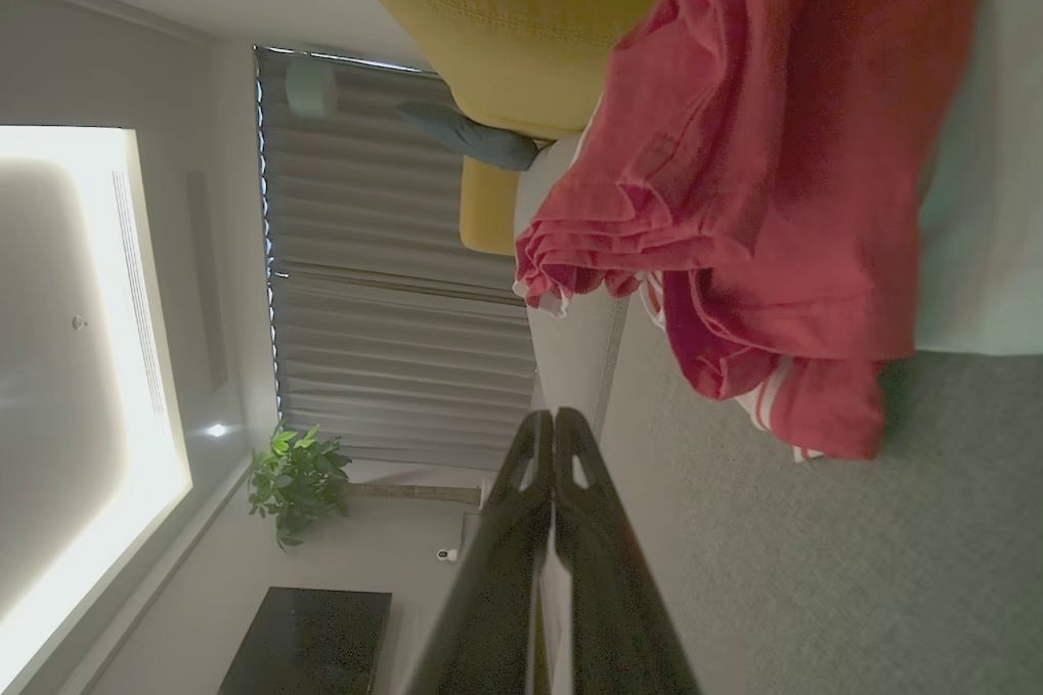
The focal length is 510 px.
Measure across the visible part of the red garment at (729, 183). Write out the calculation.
Actual span ≈ 10.5 cm
Edges: (580, 155), (915, 218)
Apparent span = sqrt((915 - 580)^2 + (218 - 155)^2) = 341 px
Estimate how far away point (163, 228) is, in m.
2.906
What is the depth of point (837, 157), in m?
0.129
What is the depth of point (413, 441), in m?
4.339
